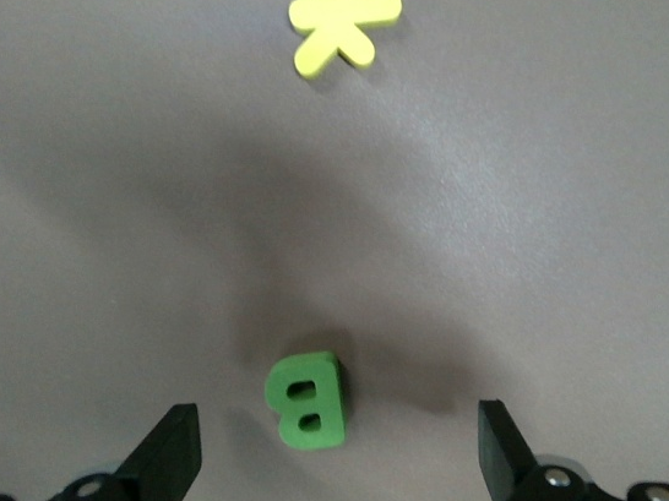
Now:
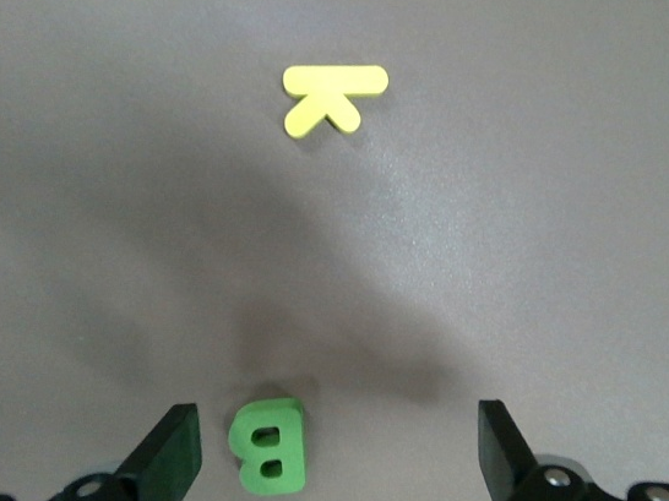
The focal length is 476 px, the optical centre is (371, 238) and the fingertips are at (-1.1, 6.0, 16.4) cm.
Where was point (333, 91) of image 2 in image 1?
[344, 22]
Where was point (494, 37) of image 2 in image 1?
out of view
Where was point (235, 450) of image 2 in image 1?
[272, 404]
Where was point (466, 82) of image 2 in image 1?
[488, 0]
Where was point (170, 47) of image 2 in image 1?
out of view
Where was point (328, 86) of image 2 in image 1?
[338, 17]
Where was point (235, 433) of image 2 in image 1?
[271, 387]
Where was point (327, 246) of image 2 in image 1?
[349, 191]
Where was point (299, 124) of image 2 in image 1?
[310, 61]
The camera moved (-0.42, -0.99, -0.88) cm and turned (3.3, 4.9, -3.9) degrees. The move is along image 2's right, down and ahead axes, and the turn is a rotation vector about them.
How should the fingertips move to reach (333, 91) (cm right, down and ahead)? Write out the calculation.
In image 1: (344, 22)
Lens distortion: small
Without the rotation = (344, 22) rotated by (-3.3, -4.9, 3.9) degrees = (318, 50)
Shift in y = 50 − 91 = -41 px
Pixels from centre = 50 − 238 = -188 px
Depth = (focal length × move down − pixels from centre × move ahead) ÷ shift = (476 × (-0.99) − (-188) × (-0.88)) ÷ (-41) = (-471.24 − 165.44) ÷ (-41) = -636.68 ÷ (-41) = 15.5 cm
Right of the camera = (x − centre x) × depth ÷ focal length = (333 − 371) × 15.5 ÷ 476 = -1.2 cm
Down from the camera = (y − centre y) × depth ÷ focal length = (91 − 238) × 15.5 ÷ 476 = -4.8 cm
Offset = (right, down, depth) − fingertips = (-1.2, -4.8, 15.5) − (-1.1, 6.0, 16.4) = (-0.1, -10.8, -0.9) cm
Would closing now pinch that exact spot? no
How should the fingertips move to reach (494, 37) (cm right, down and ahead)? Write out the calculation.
In image 1: out of view, so can't triangulate
Depth ≈ 16.2 cm
Right of the camera = (x − centre x) × depth ÷ focal length = (494 − 371) × 16.2 ÷ 476 = 4.2 cm
Down from the camera = (y − centre y) × depth ÷ focal length = (37 − 238) × 16.2 ÷ 476 = -6.8 cm
Offset = (right, down, depth) − fingertips = (4.2, -6.8, 16.2) − (-1.1, 6.0, 16.4) = (5.3, -12.8, -0.2) cm
Would closing now pinch that exact spot? no
